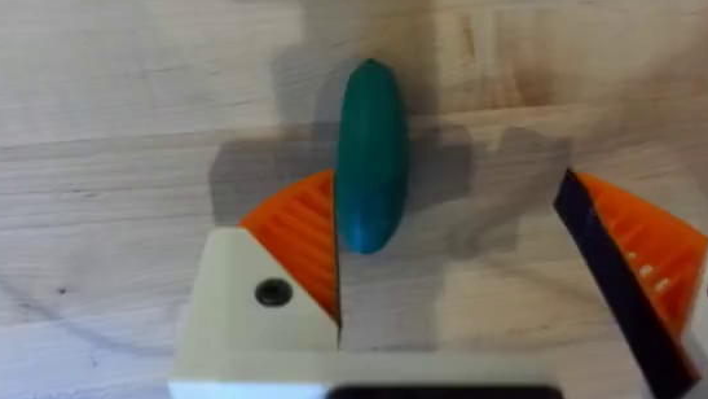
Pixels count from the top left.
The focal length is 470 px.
### How far is the vegetable at pixel (372, 154) from where the picture was taken?
19.0 cm

### How far is the surface at (238, 187) from where the picture was taken?
21.9 cm

### How far is the surface at (574, 312) from where the picture was taken?
28.3 cm

### How far is the surface at (387, 350) from where the picture was taken?
26.5 cm

### How far is the surface at (620, 143) from where the picture was taken?
26.0 cm

### How far is the surface at (456, 123) from where the picture was taken?
23.3 cm

